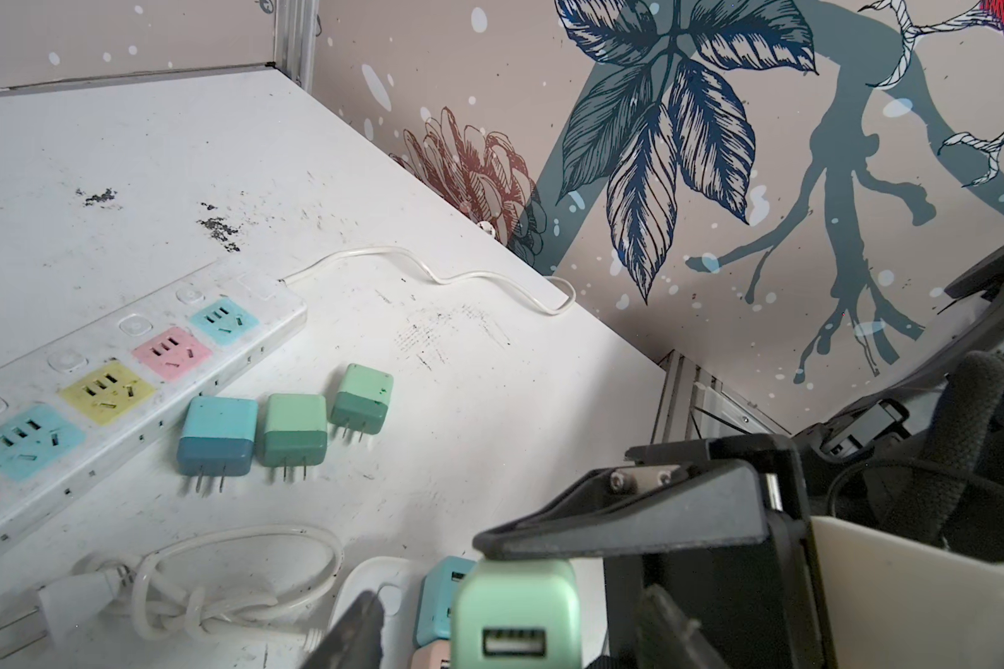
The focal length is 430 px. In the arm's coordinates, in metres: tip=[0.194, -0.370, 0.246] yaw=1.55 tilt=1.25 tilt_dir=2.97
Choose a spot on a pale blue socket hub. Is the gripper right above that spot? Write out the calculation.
Pale blue socket hub: pixel (442, 580)
Where the gripper would land: (505, 610)
Offset right in the picture: about 0.032 m (as if seen from straight overhead; perspective puts the point's pixel left of the landing spot)
Offset up in the picture: about 0.057 m
Picture right, in the arm's axes = (cos(yaw), sin(yaw)) = (cos(1.55), sin(1.55)) = (0.021, 1.000)
Picture up, in the arm's axes = (-sin(yaw), cos(yaw)) = (-1.000, 0.021)
Move = offset right * picture right + offset up * picture up = 0.032 * (0.021, 1.000) + 0.057 * (-1.000, 0.021) = (-0.056, 0.033) m
Target = tip + move = (0.194, -0.370) + (-0.056, 0.033) = (0.138, -0.337) m
Length of the move = sqrt((-0.056)^2 + 0.033^2) = 0.065 m
Lined up (within 0.02 m)? 0.065 >= 0.02, so no
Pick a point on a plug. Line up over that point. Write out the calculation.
Plug: pixel (223, 419)
Where the gripper would land: (505, 610)
Offset right in the picture: about -0.120 m
Offset up in the picture: about 0.150 m
Picture right, in the arm's axes = (cos(yaw), sin(yaw)) = (cos(1.55), sin(1.55)) = (0.021, 1.000)
Picture up, in the arm's axes = (-sin(yaw), cos(yaw)) = (-1.000, 0.021)
Move = offset right * picture right + offset up * picture up = -0.120 * (0.021, 1.000) + 0.150 * (-1.000, 0.021) = (-0.153, -0.117) m
Target = tip + move = (0.194, -0.370) + (-0.153, -0.117) = (0.041, -0.487) m
Length of the move = sqrt((-0.153)^2 + (-0.117)^2) = 0.193 m
Lined up before moving (within 0.02 m)? 0.193 >= 0.02, so no
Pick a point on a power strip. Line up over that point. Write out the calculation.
Power strip: pixel (25, 438)
Where the gripper would land: (505, 610)
Offset right in the picture: about -0.203 m
Offset up in the picture: about 0.110 m
Picture right, in the arm's axes = (cos(yaw), sin(yaw)) = (cos(1.55), sin(1.55)) = (0.021, 1.000)
Picture up, in the arm's axes = (-sin(yaw), cos(yaw)) = (-1.000, 0.021)
Move = offset right * picture right + offset up * picture up = -0.203 * (0.021, 1.000) + 0.110 * (-1.000, 0.021) = (-0.114, -0.201) m
Target = tip + move = (0.194, -0.370) + (-0.114, -0.201) = (0.080, -0.571) m
Length of the move = sqrt((-0.114)^2 + (-0.201)^2) = 0.231 m
Lined up before moving (within 0.02 m)? 0.231 >= 0.02, so no
